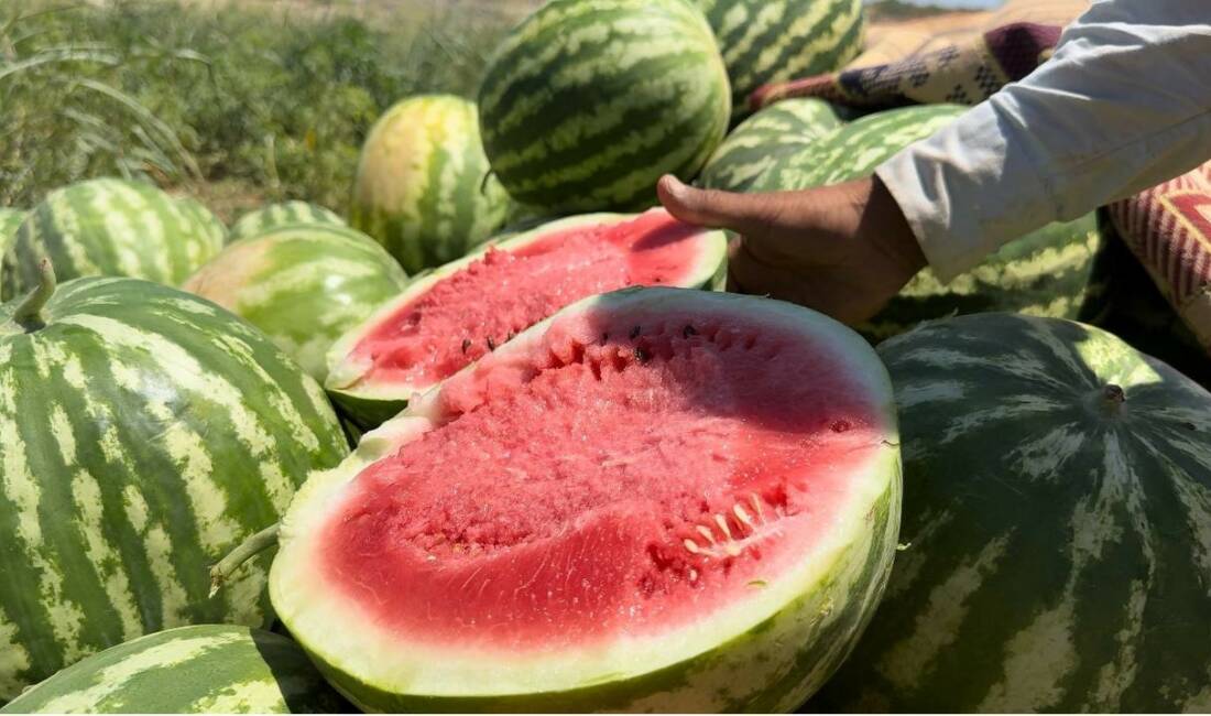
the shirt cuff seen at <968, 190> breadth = 0.102 meters.
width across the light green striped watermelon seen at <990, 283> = 0.254 meters.
